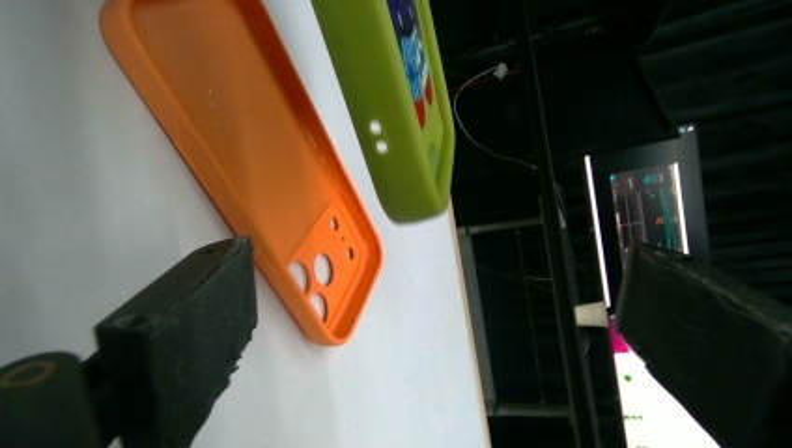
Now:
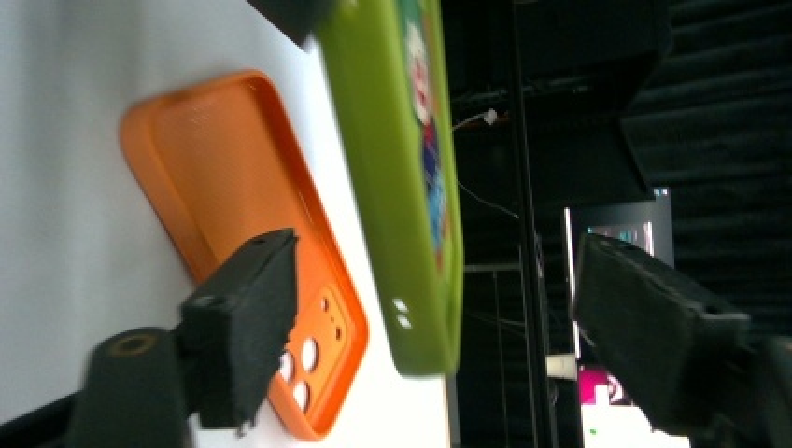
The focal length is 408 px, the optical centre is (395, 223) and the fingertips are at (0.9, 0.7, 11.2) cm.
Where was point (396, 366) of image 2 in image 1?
[384, 209]
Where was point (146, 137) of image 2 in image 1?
[127, 26]
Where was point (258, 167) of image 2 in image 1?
[251, 79]
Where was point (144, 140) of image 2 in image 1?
[126, 30]
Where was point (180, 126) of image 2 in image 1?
[163, 26]
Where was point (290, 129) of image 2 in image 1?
[280, 44]
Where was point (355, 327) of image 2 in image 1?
[367, 248]
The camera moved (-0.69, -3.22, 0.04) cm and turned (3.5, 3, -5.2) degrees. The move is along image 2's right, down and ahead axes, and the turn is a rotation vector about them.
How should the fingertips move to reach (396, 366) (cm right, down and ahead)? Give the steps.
In image 1: (384, 209)
Lens distortion: small
Corrected for the turn = (384, 209) rotated by (-3.5, -3, 5.2) degrees = (363, 232)
Parallax in y = 232 - 366 = -134 px
Pixels from centre = 232 - 223 = 9 px
Depth = (focal length * move down - pixels from centre * move ahead) / parallax = (408 * (-3.22) - 9 * 0.04) / (-134) = (-1313.76 - 0.36) / (-134) = -1314.12 / (-134) = 9.8 cm
Right of the camera = (x - centre x) * depth / focal length = (396 - 395) * 9.8 / 408 = 0.0 cm
Down from the camera = (y - centre y) * depth / focal length = (366 - 223) * 9.8 / 408 = 3.4 cm
From the fingertips = (right, down, depth) - fingertips = (0.0, 3.4, 9.8) - (0.9, 0.7, 11.2) = (-0.9, 2.7, -1.4) cm
Is that point where the fingertips would close? no
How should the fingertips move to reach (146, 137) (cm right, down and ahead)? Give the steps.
In image 1: (127, 26)
Lens distortion: small
Corrected for the turn = (127, 26) rotated by (-3.5, -3, 5.2) degrees = (122, 25)
Parallax in y = 25 - 137 = -112 px
Pixels from centre = 25 - 223 = -198 px
Depth = (focal length * move down - pixels from centre * move ahead) / parallax = (408 * (-3.22) - (-198) * 0.04) / (-112) = (-1313.76 - (-7.92)) / (-112) = -1305.84 / (-112) = 11.7 cm
Right of the camera = (x - centre x) * depth / focal length = (146 - 395) * 11.7 / 408 = -7.1 cm
Down from the camera = (y - centre y) * depth / focal length = (137 - 223) * 11.7 / 408 = -2.5 cm
From the fingertips = (right, down, depth) - fingertips = (-7.1, -2.5, 11.7) - (0.9, 0.7, 11.2) = (-8.0, -3.2, 0.5) cm
Is that point where the fingertips would close? no
